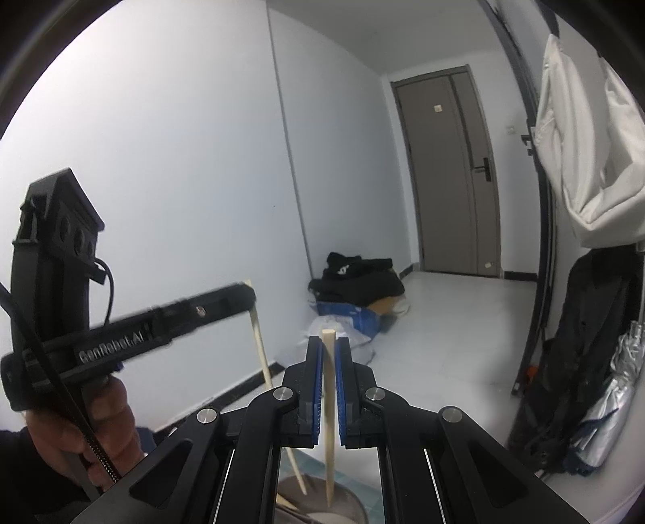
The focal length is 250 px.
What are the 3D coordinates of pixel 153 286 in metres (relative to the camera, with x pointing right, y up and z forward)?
(-0.679, -0.025, 0.789)

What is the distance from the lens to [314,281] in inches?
53.47

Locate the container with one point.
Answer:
(347, 504)

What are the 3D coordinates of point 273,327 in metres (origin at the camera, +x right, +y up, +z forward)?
(-0.285, -0.243, 1.246)

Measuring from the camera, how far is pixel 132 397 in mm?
697

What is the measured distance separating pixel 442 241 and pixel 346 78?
174.2 cm

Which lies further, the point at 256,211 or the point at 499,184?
the point at 499,184

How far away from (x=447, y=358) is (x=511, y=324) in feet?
1.831

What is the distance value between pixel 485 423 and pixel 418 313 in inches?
39.97

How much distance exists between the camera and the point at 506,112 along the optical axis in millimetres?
1328

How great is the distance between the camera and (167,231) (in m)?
0.810

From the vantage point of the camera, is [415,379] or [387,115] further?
[387,115]

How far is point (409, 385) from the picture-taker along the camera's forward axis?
1.025 metres

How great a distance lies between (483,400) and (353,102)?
6.921 feet

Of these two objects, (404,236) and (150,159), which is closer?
(150,159)

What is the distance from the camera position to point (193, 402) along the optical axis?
0.916 metres

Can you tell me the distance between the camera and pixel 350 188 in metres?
1.635

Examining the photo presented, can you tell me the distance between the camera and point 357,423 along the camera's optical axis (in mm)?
70
